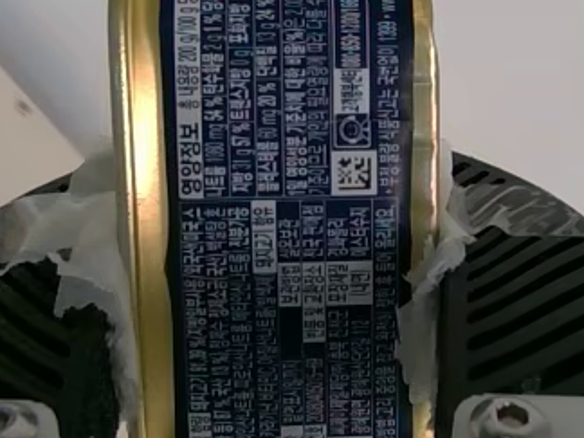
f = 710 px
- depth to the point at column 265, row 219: 100 millimeters
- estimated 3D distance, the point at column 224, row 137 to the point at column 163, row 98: 10 millimeters
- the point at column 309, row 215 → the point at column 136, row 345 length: 30 millimeters
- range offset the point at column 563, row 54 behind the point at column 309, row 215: 582 millimeters
